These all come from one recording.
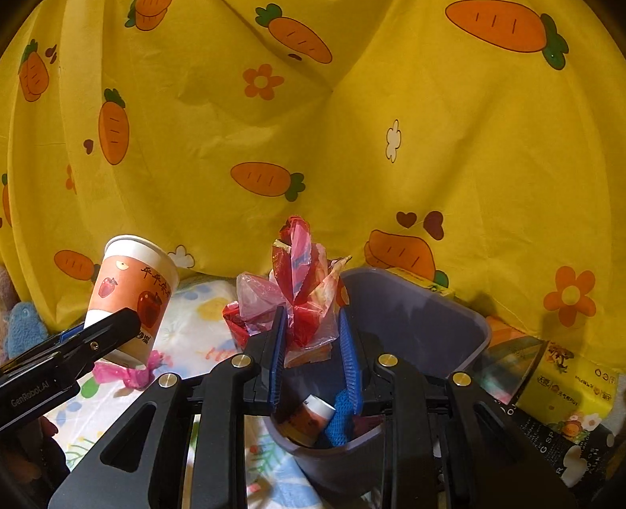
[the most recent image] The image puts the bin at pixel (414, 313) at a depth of 30.4 cm.
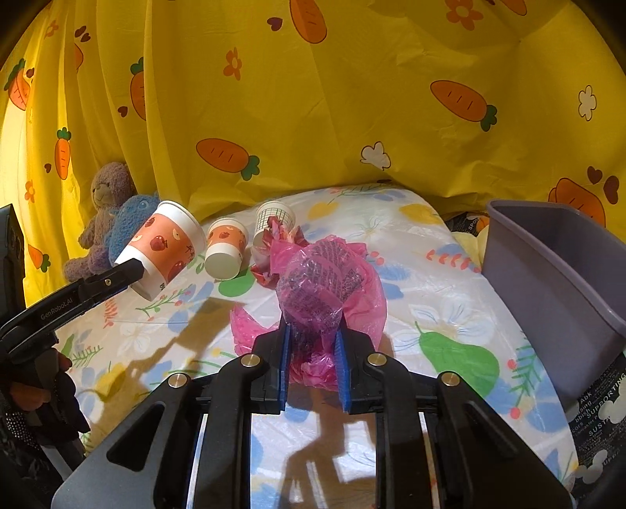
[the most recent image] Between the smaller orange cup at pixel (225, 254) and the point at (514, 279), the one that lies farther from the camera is the smaller orange cup at pixel (225, 254).
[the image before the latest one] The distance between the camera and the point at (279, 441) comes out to 12.4 cm.
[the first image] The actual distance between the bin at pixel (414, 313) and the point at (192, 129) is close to 55.7 cm.
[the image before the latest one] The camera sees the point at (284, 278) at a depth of 11.6 cm.
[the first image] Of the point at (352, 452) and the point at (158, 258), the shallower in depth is the point at (352, 452).
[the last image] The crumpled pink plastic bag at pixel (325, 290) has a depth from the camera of 10.1 cm.
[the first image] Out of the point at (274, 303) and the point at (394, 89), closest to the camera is the point at (274, 303).
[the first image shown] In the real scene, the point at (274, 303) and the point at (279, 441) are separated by 9.6 cm, point to point.
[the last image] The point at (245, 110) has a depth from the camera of 44.6 cm.
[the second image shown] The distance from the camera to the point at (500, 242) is 19.4 cm.
